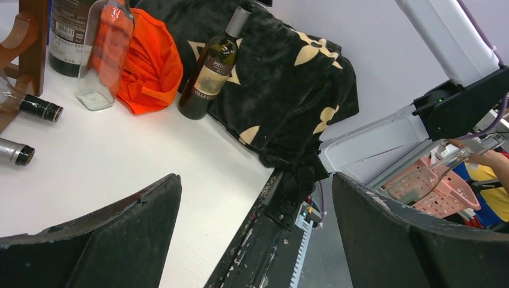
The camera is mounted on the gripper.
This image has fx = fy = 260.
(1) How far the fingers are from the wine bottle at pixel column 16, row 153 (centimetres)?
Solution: approximately 36.3 centimetres
